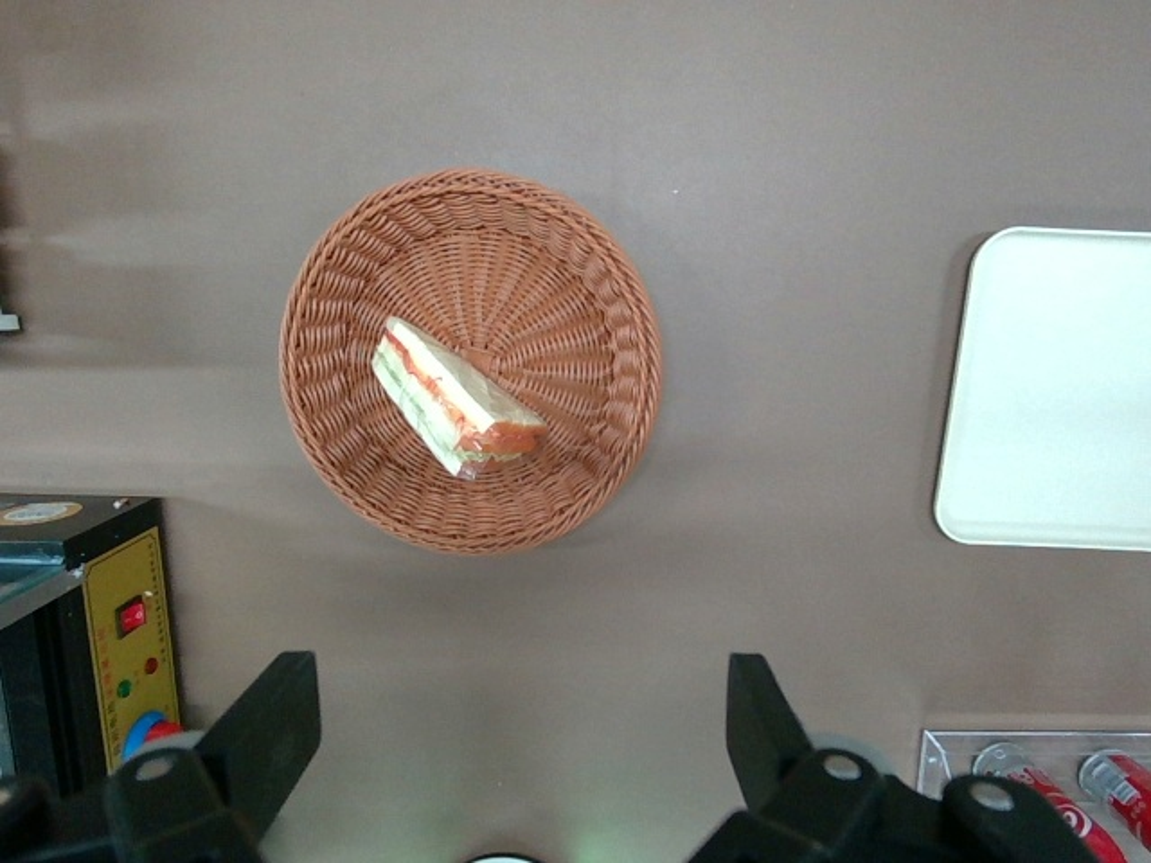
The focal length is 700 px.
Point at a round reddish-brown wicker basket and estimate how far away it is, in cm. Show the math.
Position in the image: (360, 272)
Endpoints: (279, 362), (660, 362)
Apparent span = 660 - 279 = 381 px
Real span ≈ 29.3 cm
Distance from the camera = focal length · real span / apparent span = 700 · 29.3 / 381 = 53.8 cm
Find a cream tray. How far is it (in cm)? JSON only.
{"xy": [1060, 387], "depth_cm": 58.2}
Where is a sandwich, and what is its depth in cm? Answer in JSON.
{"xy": [454, 398], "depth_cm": 48.8}
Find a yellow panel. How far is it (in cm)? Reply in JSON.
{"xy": [126, 631], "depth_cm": 56.9}
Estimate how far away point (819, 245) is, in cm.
56.3
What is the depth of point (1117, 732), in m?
0.644
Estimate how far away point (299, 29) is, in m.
0.537
